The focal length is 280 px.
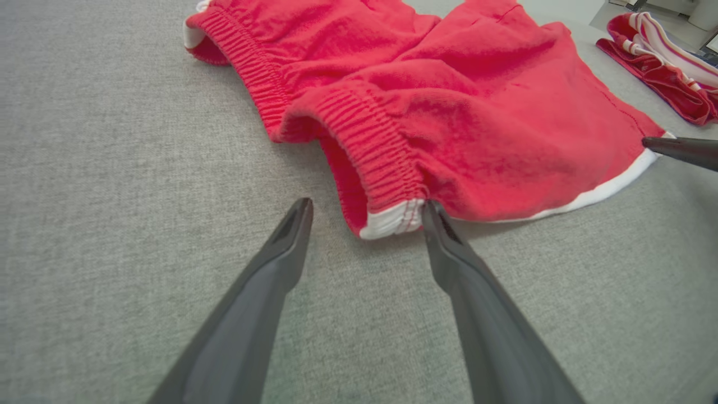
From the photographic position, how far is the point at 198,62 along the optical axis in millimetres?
168

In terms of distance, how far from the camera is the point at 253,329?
62 mm

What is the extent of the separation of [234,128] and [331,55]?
6.8 centimetres

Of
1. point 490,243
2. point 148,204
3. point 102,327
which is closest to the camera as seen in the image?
point 102,327

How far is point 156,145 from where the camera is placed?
0.129 metres

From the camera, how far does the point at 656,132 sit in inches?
9.06

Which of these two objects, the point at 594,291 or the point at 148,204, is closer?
the point at 148,204

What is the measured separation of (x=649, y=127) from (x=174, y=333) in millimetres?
368

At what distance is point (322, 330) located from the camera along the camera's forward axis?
0.103 metres

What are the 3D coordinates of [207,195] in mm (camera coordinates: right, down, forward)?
(-66, 1, 120)

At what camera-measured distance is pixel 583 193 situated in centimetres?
16.0

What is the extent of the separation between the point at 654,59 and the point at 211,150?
492 mm

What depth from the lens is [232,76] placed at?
0.545ft

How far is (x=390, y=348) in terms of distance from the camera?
10.5cm

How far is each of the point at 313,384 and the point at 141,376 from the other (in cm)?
5.6

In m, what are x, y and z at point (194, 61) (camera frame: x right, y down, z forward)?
(-0.103, -0.082, 0.168)

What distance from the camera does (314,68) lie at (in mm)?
146

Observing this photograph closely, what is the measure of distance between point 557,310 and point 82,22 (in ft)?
1.129

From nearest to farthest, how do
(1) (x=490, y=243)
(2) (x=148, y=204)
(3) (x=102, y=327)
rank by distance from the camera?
(3) (x=102, y=327) → (2) (x=148, y=204) → (1) (x=490, y=243)

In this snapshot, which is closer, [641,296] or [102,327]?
[102,327]

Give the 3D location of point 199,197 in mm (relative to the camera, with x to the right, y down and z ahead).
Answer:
(-69, 2, 119)

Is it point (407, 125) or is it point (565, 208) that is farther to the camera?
point (565, 208)

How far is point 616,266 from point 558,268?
1.74 inches
